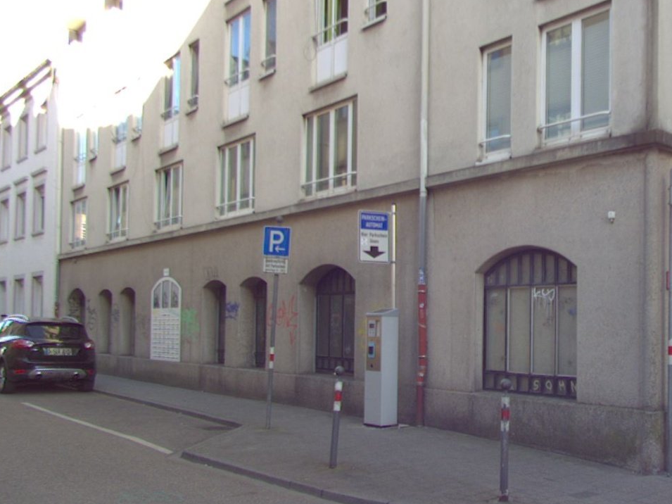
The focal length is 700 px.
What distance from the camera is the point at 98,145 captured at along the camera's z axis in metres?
22.4

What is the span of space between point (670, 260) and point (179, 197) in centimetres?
1273

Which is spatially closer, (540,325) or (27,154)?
(540,325)

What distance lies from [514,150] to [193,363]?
9.92m

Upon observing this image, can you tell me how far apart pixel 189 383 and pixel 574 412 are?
1054 cm

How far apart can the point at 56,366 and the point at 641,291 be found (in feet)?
43.4

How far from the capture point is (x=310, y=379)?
1241 cm

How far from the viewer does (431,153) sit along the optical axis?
1028cm

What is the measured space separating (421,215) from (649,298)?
13.1 feet

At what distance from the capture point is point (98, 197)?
22168 millimetres

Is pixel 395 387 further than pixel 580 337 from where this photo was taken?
Yes

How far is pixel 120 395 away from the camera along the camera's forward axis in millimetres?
16364

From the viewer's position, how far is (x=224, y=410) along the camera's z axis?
13115 millimetres

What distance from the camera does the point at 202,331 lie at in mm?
16192

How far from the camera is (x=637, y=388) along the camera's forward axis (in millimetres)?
7217

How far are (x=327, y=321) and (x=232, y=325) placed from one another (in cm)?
213

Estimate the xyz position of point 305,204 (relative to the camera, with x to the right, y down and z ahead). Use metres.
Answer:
(-0.49, -0.80, 12.74)

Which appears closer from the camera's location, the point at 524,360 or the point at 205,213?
the point at 524,360

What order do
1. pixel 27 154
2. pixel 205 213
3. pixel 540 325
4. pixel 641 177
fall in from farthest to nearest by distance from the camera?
1. pixel 27 154
2. pixel 205 213
3. pixel 540 325
4. pixel 641 177

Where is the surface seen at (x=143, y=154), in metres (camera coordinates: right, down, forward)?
(-4.85, -2.39, 19.50)

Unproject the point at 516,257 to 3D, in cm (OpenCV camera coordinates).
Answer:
(236, 6, 901)

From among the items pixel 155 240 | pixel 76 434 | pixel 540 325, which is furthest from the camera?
pixel 155 240

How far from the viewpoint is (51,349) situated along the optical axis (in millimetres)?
16420
